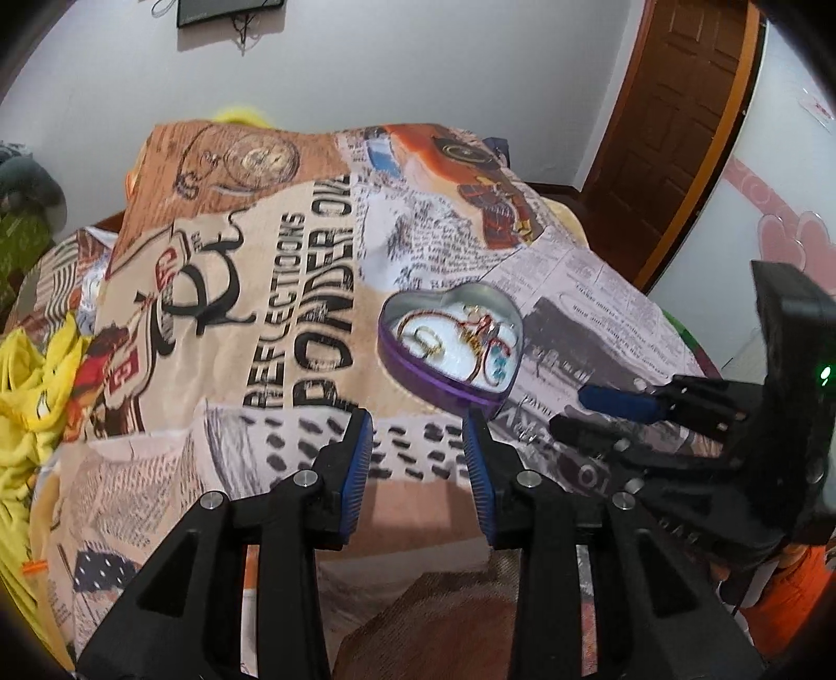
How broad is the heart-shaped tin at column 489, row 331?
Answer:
That'd be about 9 centimeters.
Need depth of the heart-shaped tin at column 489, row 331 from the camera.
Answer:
Looks like 22 centimeters.
